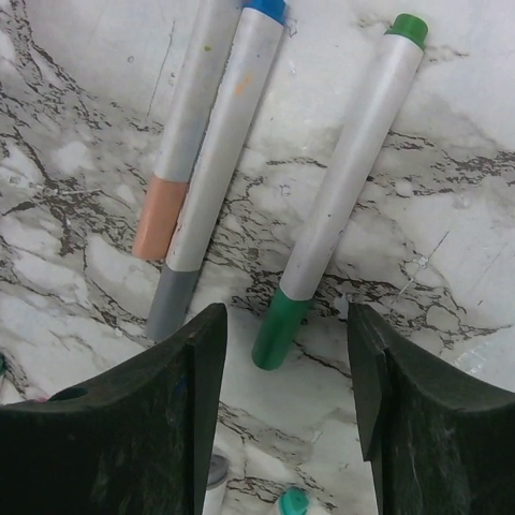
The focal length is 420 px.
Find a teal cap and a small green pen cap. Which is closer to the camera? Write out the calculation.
Teal cap: pixel (294, 498), depth ≈ 17.3 cm
Small green pen cap: pixel (408, 26), depth ≈ 11.8 cm
Depths: 11.8 < 17.3
Answer: small green pen cap
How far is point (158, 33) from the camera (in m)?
0.137
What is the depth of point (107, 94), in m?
0.145
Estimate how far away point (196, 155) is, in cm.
13.9
